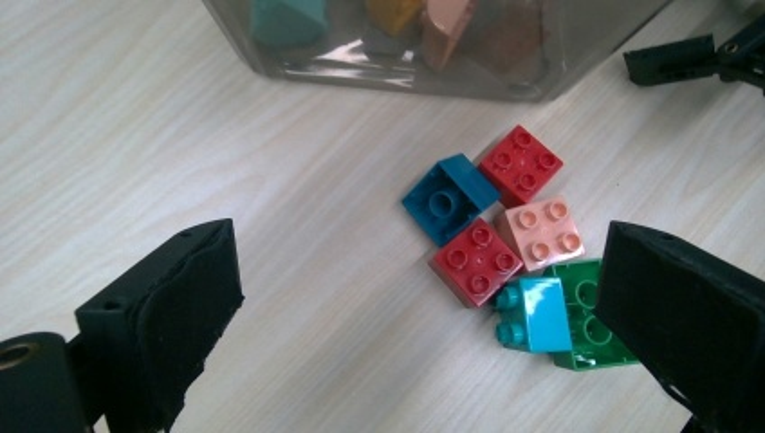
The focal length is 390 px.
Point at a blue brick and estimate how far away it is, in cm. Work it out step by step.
Location: (453, 193)
Endpoints: (418, 223), (478, 171)
Size in the image = √((478 − 418)² + (223 − 171)²) = 79 px
Real size ≈ 4.1 cm
Distance = focal length × real size / size in the image = 390 × 4.1 / 79 = 20.2 cm
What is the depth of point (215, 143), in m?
0.22
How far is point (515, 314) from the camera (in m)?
0.18
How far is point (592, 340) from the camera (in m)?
0.18
